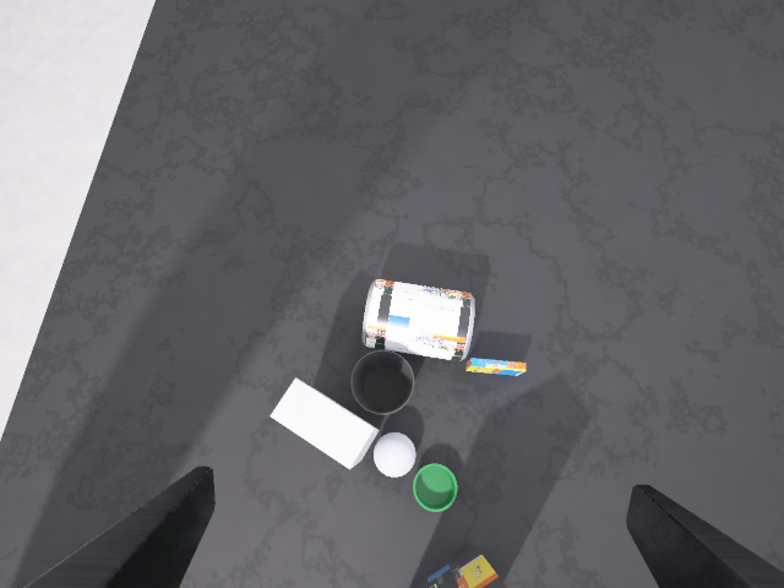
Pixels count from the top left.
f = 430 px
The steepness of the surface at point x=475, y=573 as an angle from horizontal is 90 degrees.
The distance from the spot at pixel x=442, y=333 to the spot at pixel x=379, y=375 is 9.8 cm.
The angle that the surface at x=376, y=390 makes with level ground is 0 degrees.
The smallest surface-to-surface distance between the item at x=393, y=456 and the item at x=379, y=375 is 1.9 cm.
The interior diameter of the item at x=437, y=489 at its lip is 3.9 cm.
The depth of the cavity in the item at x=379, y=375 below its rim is 5.6 cm.
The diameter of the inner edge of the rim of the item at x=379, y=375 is 6.0 cm.
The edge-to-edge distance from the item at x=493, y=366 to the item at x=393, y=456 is 9.7 cm.
